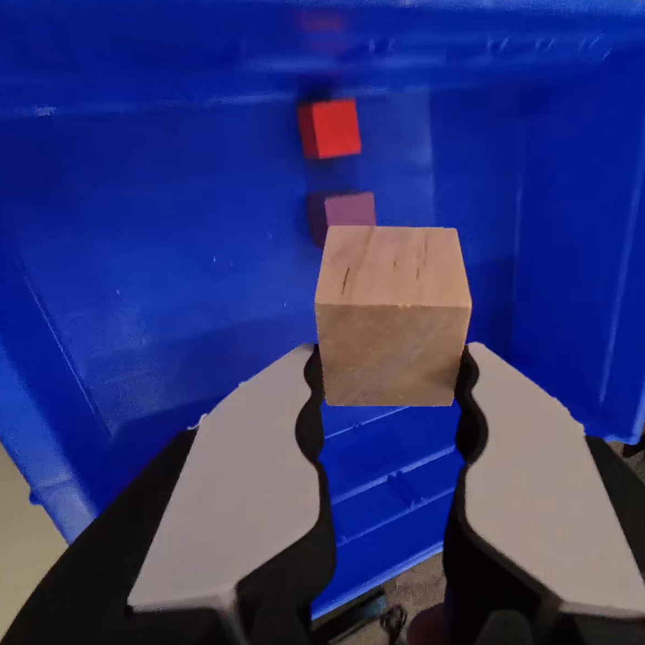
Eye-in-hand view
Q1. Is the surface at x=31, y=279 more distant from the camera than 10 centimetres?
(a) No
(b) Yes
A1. b

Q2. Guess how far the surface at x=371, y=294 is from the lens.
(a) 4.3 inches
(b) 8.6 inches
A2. a

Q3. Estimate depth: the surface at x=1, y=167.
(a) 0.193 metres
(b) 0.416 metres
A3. a

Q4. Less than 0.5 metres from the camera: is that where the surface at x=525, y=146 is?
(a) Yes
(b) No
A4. a

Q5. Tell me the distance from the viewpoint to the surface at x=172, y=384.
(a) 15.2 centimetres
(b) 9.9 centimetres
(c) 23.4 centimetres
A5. c

